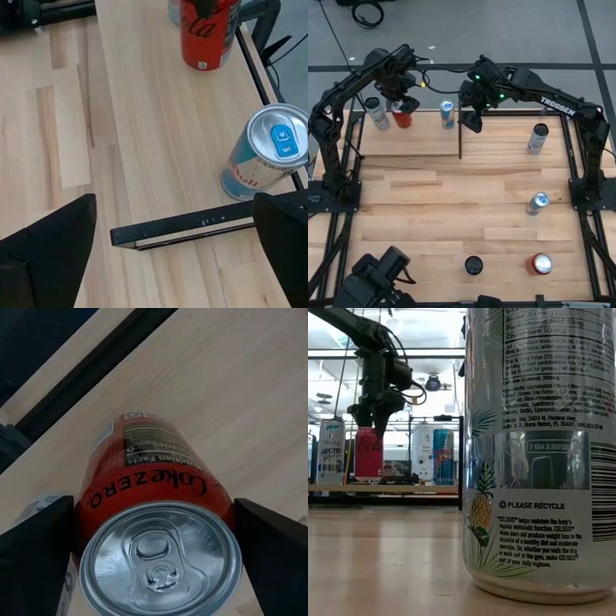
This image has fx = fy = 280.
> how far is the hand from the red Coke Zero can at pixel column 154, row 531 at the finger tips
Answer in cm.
2.7
